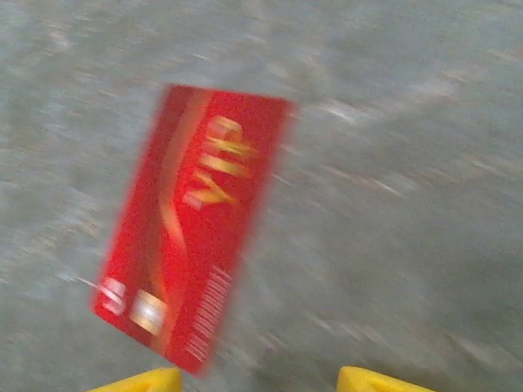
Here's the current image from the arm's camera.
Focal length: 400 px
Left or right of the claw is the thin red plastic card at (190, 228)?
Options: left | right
left

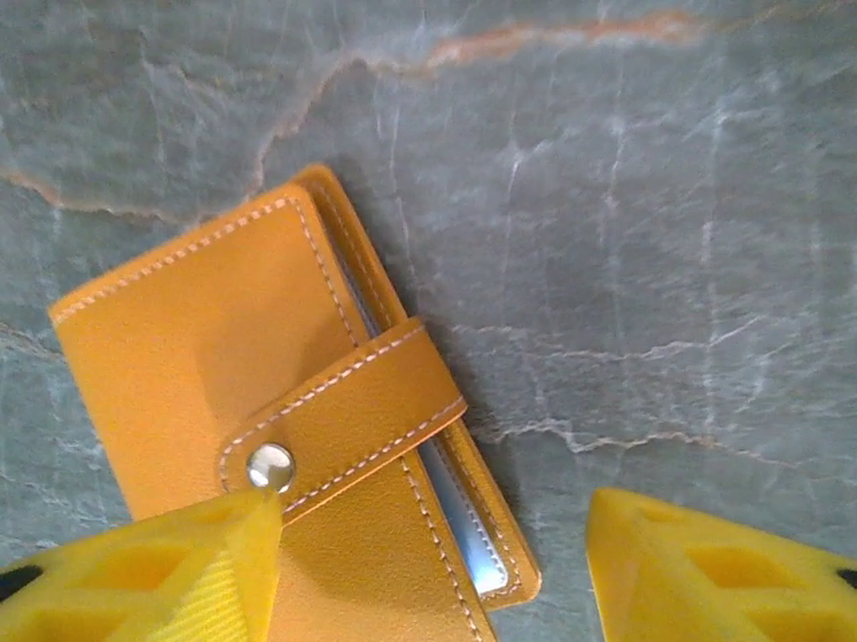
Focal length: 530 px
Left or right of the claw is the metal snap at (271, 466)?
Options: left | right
left

